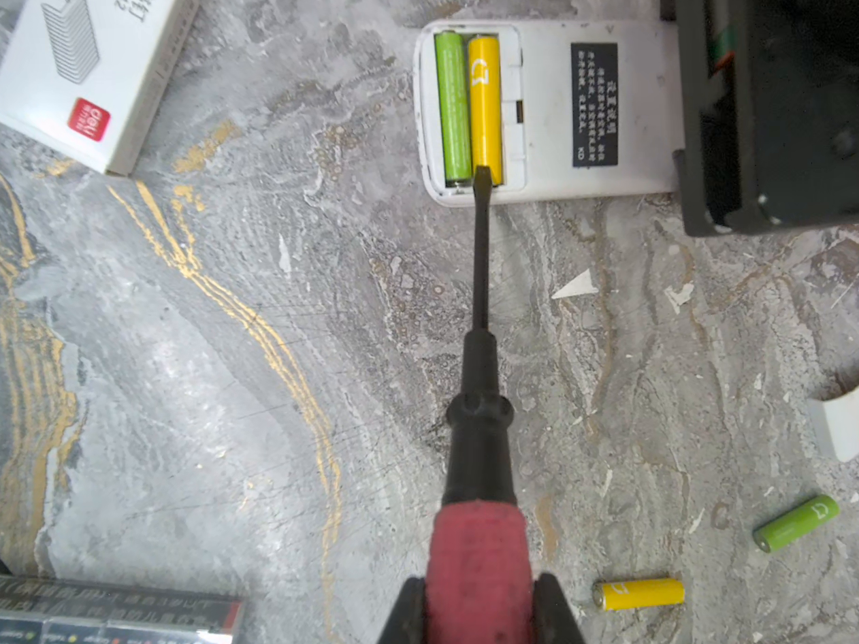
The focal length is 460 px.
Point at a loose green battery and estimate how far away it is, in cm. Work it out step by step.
Pixel: (794, 523)
Opposite edges: (758, 544), (836, 500)
Apparent size = sqrt((836 - 758)^2 + (544 - 500)^2) = 90 px
Real size ≈ 4.6 cm
Depth = focal length * real size / apparent size = 460 * 4.6 / 90 = 23.5 cm
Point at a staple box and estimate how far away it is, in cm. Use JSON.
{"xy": [91, 57], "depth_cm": 12.5}
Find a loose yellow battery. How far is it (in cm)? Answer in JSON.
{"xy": [638, 593], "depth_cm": 20.7}
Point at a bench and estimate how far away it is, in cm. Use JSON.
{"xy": [209, 365], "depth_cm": 15.8}
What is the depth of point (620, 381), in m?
0.20
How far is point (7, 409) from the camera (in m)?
0.15
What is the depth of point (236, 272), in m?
0.16
